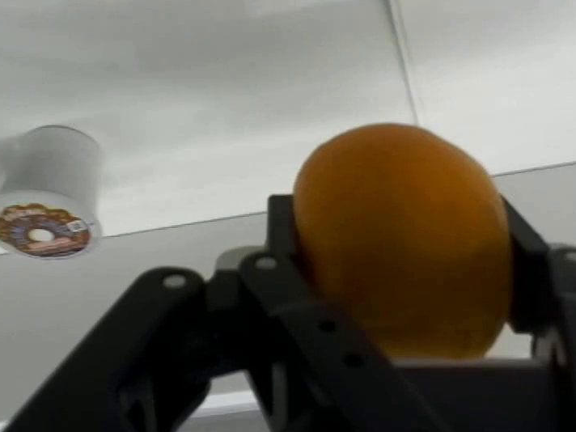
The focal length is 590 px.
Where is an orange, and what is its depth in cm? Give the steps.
Location: (396, 231)
Edge pixels: (298, 241), (510, 241)
Size in the image = 510 − 298 = 212 px
Real size ≈ 4.9 cm
Depth = focal length × real size / size in the image = 590 × 4.9 / 212 = 13.6 cm
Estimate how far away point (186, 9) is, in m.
0.23
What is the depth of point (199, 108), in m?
0.27
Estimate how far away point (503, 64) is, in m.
0.26
